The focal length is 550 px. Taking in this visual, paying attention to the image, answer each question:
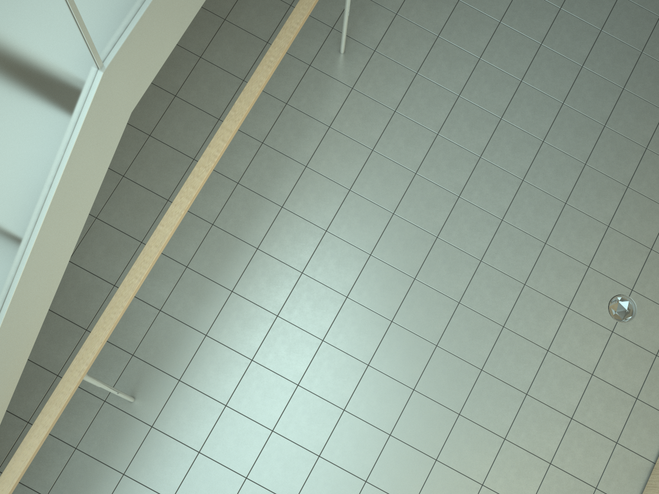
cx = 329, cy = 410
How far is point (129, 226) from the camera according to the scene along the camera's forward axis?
3.43 m

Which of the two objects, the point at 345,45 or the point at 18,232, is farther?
the point at 345,45

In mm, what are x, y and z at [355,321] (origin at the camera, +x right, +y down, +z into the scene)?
(164, -559, 3445)

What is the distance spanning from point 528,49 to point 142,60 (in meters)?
2.99

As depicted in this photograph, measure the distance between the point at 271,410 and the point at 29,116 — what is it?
200 cm

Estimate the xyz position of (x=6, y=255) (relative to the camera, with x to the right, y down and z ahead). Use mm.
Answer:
(-1082, -522, 1833)

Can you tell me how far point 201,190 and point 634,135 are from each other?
116 inches

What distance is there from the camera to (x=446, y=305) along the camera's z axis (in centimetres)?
350

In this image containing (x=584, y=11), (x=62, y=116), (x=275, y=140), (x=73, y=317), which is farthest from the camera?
(x=584, y=11)

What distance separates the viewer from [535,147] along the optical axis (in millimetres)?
3676

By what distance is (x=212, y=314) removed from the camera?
11.1ft

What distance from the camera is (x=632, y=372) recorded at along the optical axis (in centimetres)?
352

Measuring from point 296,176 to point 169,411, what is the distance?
67.5 inches

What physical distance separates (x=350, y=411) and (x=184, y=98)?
7.61 ft

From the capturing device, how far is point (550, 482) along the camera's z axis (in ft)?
11.1

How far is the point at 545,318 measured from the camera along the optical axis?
3.53 m

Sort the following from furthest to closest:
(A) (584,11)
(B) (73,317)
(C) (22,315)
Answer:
(A) (584,11), (B) (73,317), (C) (22,315)

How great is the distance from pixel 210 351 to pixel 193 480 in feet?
2.59

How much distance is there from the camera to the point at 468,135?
12.0 ft

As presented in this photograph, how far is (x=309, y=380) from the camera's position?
3.38 meters

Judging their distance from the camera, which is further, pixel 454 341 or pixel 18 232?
pixel 454 341

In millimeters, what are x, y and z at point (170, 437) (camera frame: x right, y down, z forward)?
(-956, 163, 3282)

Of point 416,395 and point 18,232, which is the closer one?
point 18,232
